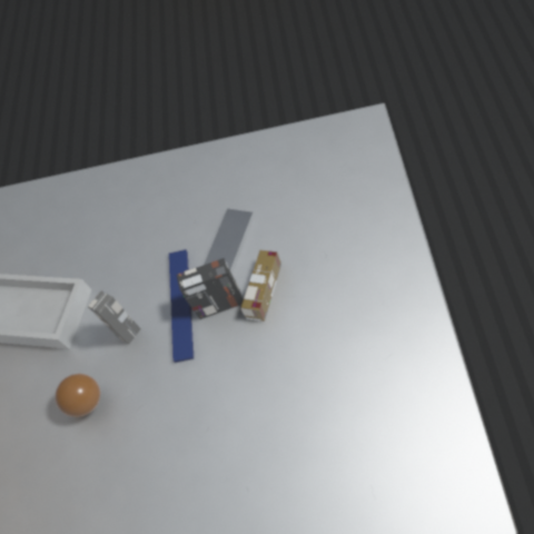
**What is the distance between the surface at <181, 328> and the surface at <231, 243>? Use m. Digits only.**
0.106

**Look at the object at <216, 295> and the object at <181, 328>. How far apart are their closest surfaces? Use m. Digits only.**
0.006

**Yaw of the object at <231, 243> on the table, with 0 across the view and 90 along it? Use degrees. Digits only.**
72

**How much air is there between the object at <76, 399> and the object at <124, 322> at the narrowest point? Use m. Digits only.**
0.047

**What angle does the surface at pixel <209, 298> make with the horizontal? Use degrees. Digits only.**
90

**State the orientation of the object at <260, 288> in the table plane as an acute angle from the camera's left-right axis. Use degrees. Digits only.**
75

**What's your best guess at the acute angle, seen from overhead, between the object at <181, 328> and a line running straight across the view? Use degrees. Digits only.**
83

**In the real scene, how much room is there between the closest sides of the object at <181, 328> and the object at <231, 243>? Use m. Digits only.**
0.016

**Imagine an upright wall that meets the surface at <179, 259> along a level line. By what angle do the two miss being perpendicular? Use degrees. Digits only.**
0

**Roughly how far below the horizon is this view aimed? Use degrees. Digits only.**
56

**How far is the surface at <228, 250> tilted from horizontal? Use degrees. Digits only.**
0

